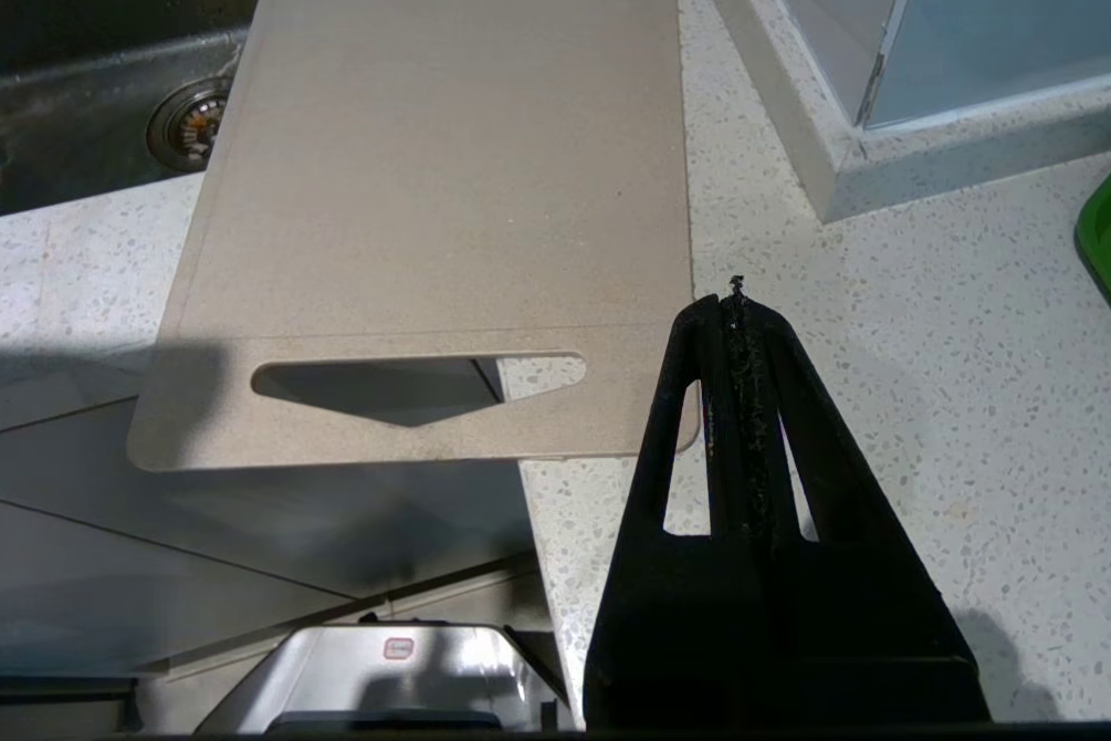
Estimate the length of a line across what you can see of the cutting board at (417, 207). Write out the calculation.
Real size ≈ 26.2 cm
Edges: (197, 207), (687, 207)
Apparent size = 687 − 197 = 490 px
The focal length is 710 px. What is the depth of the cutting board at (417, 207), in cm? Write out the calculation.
Distance from the camera = focal length × real size / apparent size = 710 × 26.2 / 490 = 38.0 cm
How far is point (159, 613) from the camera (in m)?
0.811
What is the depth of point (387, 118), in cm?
40.0
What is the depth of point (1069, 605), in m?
0.290
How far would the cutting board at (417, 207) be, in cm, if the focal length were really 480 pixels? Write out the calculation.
Distance from the camera = focal length × real size / apparent size = 480 × 26.2 / 490 = 25.7 cm
